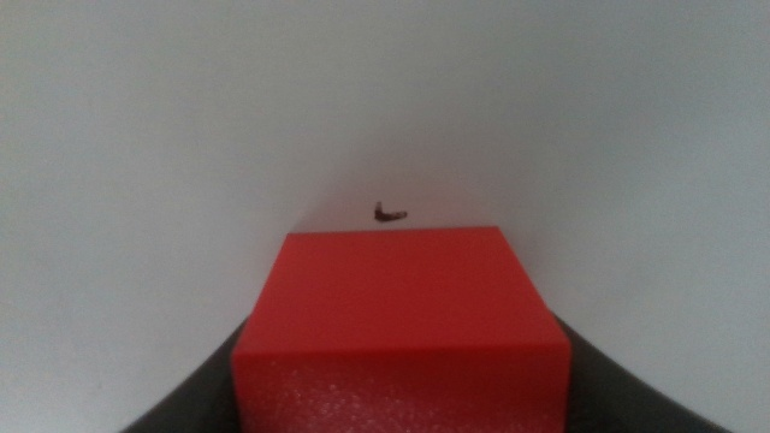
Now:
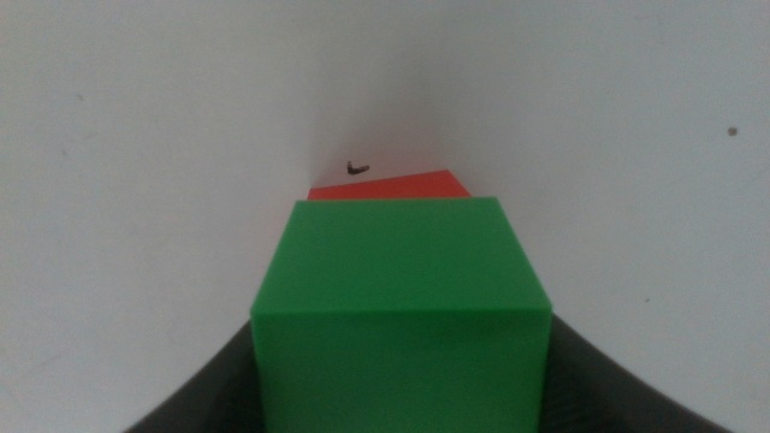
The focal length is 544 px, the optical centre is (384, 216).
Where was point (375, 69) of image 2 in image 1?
[442, 65]
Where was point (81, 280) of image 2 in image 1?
out of view
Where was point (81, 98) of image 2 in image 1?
out of view
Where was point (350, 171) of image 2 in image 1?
[378, 216]
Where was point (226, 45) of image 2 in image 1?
out of view
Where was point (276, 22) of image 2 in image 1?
out of view
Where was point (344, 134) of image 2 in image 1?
[379, 157]
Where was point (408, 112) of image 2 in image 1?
[479, 137]
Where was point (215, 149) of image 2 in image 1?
[178, 154]
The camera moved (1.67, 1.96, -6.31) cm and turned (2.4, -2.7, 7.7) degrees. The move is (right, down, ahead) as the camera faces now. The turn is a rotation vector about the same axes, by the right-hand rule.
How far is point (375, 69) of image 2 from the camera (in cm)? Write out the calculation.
In image 1: (442, 65)
Lens distortion: small
Corrected for the turn = (442, 65) rotated by (-2.4, 2.7, -7.7) degrees = (448, 80)
Disparity in x = 448 − 375 = 73 px
Pixels from centre = 448 − 384 = 64 px
Depth = (focal length × move right − pixels from centre × move ahead) / disparity = (544 × 1.67 − 64 × (-6.31)) / 73 = (908.48 − (-403.84)) / 73 = 1312.32 / 73 = 18.0 cm
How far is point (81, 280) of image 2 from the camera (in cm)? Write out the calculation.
In image 1: out of view, so can't triangulate
Estimated depth ≈ 19.0 cm
